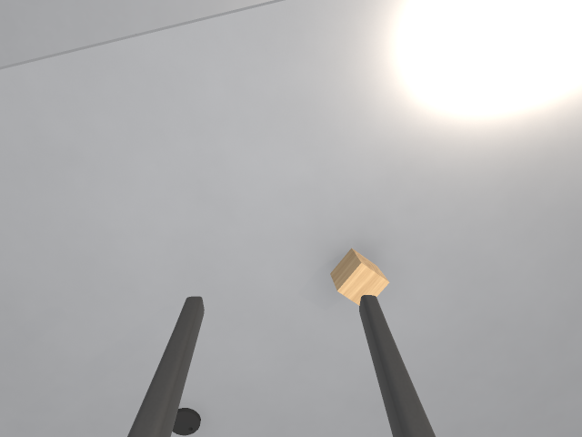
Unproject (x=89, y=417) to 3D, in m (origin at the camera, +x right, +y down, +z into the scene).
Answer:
(-0.172, 0.170, 0.270)

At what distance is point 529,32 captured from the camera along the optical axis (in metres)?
0.205

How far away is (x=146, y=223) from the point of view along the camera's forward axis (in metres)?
0.224

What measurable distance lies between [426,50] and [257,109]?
0.377 feet

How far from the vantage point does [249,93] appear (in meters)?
0.204

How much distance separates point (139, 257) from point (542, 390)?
378 millimetres

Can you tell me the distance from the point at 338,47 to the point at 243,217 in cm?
12.8

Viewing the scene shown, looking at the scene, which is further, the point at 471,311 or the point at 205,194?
the point at 471,311

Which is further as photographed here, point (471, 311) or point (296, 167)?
point (471, 311)

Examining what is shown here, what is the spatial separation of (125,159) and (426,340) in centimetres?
27.5

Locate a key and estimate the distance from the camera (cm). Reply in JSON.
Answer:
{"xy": [186, 421], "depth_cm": 27.4}

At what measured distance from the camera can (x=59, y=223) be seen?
0.721ft

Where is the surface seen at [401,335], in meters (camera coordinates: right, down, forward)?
(0.094, 0.099, 0.268)

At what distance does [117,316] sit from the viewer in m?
0.244

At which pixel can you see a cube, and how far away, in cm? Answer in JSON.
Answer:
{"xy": [357, 277], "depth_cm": 21.9}

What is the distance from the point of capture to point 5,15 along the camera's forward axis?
2.646ft

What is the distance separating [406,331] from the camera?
0.267m

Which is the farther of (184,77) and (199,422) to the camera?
(199,422)

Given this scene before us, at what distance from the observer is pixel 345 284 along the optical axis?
0.220 meters
